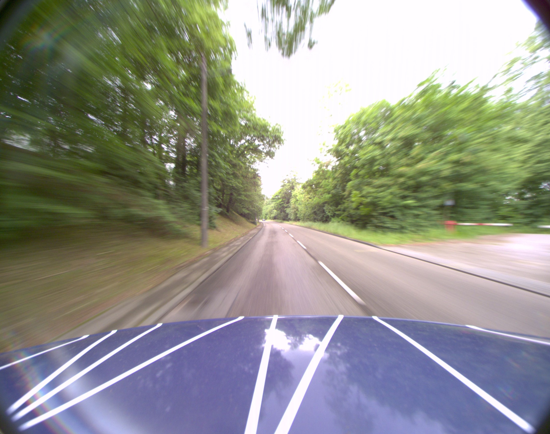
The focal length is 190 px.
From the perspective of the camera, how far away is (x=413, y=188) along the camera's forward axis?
10563 millimetres

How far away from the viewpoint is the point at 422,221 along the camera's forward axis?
10.6m

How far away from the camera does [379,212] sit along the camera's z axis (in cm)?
1158

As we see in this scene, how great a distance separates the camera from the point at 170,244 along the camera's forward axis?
318 inches

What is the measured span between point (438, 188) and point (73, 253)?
16634 millimetres

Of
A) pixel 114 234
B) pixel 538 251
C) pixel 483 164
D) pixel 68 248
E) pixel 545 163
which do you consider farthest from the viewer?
pixel 545 163

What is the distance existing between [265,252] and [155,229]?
485 cm

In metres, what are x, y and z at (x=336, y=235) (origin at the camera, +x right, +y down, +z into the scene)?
(4.88, 1.33, 15.58)

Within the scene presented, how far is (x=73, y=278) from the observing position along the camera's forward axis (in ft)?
13.1

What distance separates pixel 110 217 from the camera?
5.58 metres

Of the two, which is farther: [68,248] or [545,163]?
[545,163]

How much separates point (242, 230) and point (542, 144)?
1081 inches

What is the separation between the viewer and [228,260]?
746cm

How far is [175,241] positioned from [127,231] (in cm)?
198

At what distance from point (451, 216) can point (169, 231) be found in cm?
1656

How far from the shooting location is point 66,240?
15.8 ft

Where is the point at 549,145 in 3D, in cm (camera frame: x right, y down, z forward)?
(2277, -611, 1609)

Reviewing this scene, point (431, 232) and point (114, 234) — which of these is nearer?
point (114, 234)

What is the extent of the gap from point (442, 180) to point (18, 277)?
16.9 metres

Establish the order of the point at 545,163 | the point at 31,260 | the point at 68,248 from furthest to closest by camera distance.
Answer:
1. the point at 545,163
2. the point at 68,248
3. the point at 31,260

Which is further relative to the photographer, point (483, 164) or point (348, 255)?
point (483, 164)

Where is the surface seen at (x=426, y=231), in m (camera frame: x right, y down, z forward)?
(8.24, 0.69, 10.58)

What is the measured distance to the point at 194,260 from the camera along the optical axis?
7.22 meters
